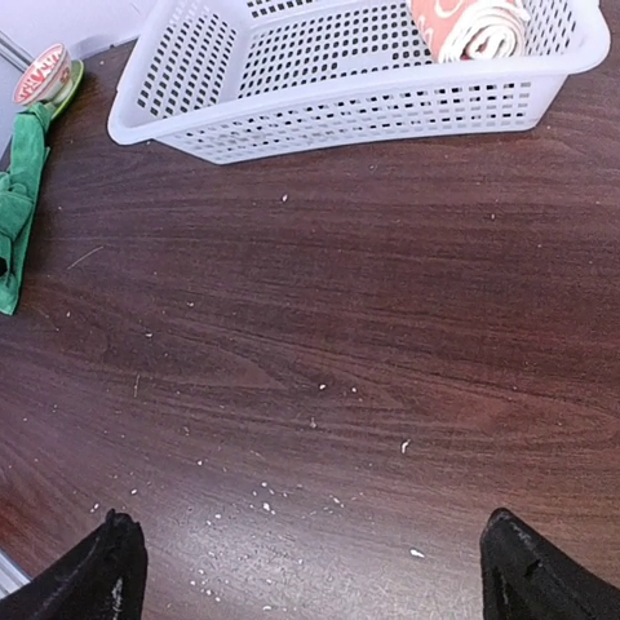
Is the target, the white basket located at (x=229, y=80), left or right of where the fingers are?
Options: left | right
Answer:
left
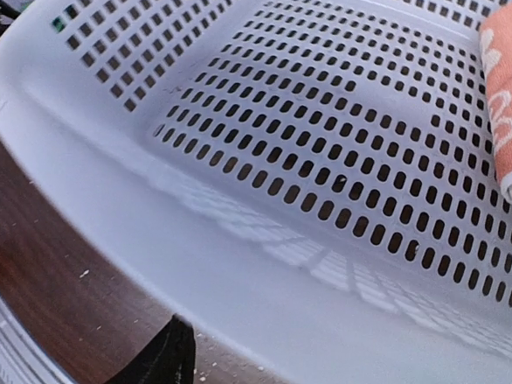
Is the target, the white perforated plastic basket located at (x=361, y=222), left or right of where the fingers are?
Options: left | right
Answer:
right
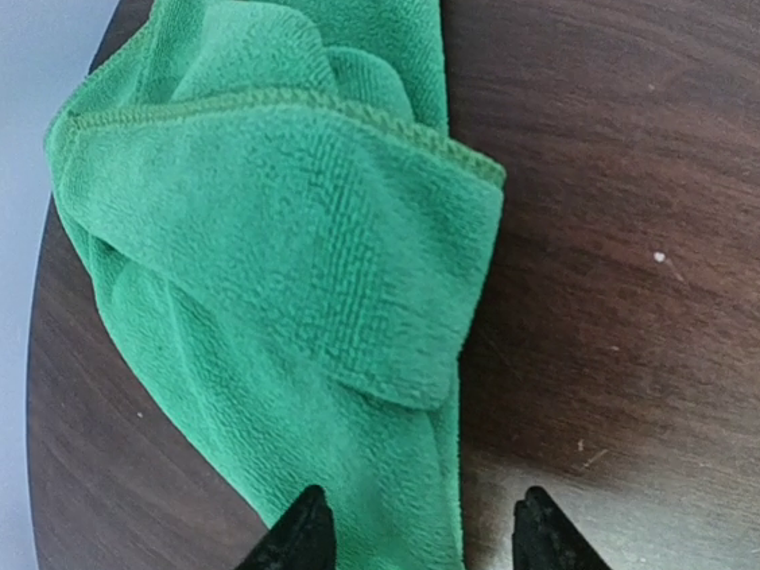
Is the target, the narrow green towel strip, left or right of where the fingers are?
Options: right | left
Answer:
left
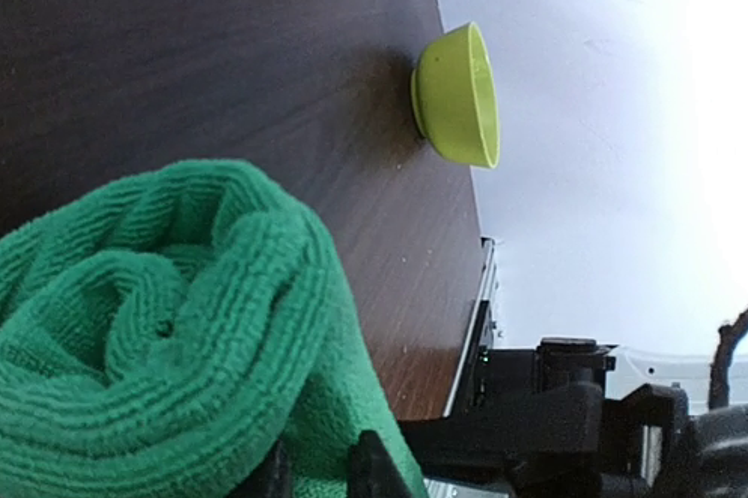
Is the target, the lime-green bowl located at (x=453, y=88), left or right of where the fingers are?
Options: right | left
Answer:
right
